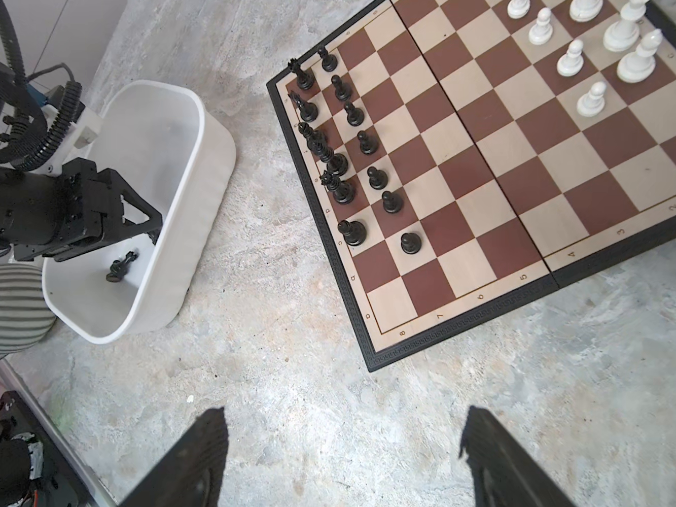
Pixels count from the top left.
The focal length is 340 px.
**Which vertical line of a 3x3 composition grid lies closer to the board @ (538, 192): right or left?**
right

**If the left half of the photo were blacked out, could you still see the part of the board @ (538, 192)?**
yes

